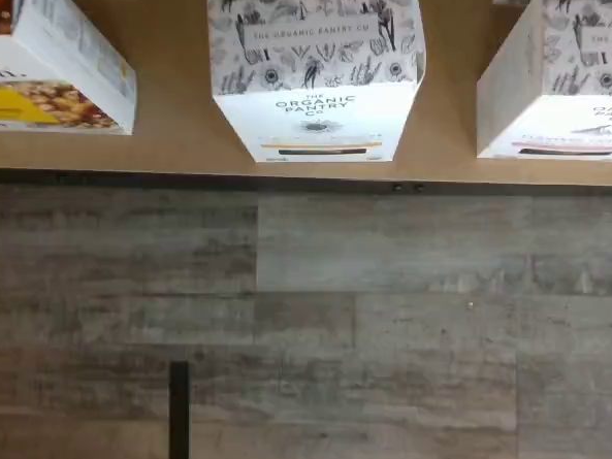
1. What is the distance between the camera and the spot at pixel (437, 302)? (Unit: centimetres)
59.1
2. Tell me the distance from the viewpoint to the spot at pixel (6, 172). (Unit: centimetres)
58.4
3. Find the depth of the spot at pixel (251, 351). (Unit: centimetres)
59.7
4. The spot at pixel (279, 382) closer than 100 centimeters to the lens? True or false?
true
5. Give me the direct distance from the spot at pixel (251, 351) to the spot at pixel (195, 407). (Unit: centimetres)
7.5
6. Say the depth of the spot at pixel (278, 320). (Unit: centimetres)
59.9
7. Depth to the spot at pixel (195, 407), please. (Unit: centimetres)
59.4
